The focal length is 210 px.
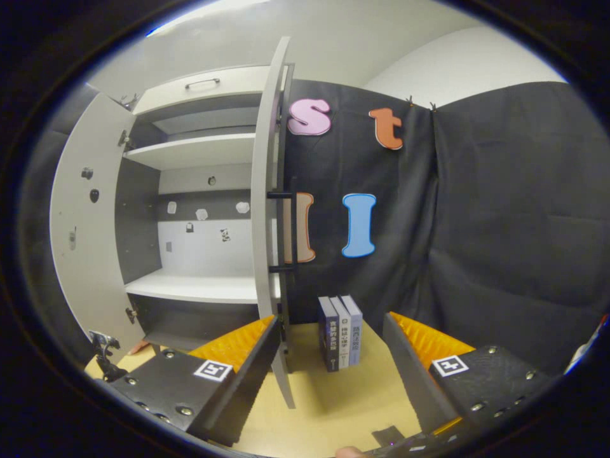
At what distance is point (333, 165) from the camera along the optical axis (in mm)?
800

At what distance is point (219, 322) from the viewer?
0.608 metres

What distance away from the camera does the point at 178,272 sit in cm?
65.6

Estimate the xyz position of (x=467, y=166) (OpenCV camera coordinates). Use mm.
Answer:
(670, -307, 624)

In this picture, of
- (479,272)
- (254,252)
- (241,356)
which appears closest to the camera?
(241,356)

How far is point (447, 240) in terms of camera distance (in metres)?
0.731

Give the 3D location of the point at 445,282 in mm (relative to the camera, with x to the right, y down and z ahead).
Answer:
(616, 267, 721)

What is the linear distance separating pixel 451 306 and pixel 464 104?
1.101 meters

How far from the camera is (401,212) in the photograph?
81.5 cm

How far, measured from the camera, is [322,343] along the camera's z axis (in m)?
0.638

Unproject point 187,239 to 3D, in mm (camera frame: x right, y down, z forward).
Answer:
(-440, 41, 675)

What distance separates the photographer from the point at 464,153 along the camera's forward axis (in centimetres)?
62.9

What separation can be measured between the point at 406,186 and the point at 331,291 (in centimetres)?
63.2

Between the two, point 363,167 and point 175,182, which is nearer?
point 175,182

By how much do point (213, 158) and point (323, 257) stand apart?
0.607 metres

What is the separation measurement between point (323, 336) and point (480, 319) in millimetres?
652

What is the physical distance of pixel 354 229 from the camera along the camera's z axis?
840 mm

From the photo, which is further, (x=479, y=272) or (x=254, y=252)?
(x=479, y=272)

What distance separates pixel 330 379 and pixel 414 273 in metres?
0.675

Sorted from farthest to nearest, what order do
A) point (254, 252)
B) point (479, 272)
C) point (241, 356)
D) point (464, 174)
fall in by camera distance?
point (464, 174), point (479, 272), point (254, 252), point (241, 356)

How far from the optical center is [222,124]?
2.097 feet

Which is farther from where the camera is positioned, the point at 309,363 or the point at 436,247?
the point at 436,247

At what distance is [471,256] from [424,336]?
30.62 inches
